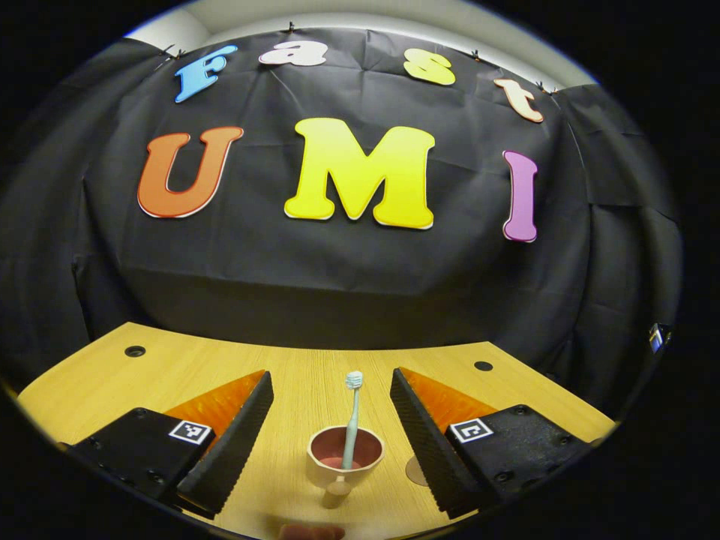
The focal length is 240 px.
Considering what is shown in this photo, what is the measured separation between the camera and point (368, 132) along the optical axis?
494 mm

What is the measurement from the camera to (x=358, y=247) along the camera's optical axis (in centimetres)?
51.6

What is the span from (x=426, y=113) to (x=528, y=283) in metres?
0.641

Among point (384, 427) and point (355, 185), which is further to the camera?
point (355, 185)

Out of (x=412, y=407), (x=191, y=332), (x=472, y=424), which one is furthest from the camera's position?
(x=191, y=332)

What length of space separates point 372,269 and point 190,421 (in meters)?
0.482

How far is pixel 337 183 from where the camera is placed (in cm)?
49.1

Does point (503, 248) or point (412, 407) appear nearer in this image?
point (412, 407)

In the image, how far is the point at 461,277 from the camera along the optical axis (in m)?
0.578

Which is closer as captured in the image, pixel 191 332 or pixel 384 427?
pixel 384 427

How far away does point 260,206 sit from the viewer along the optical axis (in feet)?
1.549

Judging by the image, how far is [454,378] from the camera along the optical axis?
43.5 centimetres

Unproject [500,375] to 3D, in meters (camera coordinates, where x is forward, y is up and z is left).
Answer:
(0.437, -0.270, -0.334)

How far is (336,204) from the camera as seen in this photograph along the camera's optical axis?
0.500 metres

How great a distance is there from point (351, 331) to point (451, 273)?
293 millimetres

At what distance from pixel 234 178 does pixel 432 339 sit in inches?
26.23

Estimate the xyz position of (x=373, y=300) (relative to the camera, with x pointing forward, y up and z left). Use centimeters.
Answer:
(53.7, -7.8, -3.0)

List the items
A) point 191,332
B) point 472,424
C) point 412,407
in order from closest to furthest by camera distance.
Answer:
point 472,424, point 412,407, point 191,332

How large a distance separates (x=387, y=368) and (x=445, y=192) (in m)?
0.485

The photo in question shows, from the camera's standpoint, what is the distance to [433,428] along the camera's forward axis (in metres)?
0.074

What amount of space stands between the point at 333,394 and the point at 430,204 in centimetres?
50.0

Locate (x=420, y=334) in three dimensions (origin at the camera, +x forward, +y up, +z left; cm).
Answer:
(58.2, -18.5, -15.8)

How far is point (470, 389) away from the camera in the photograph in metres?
0.384
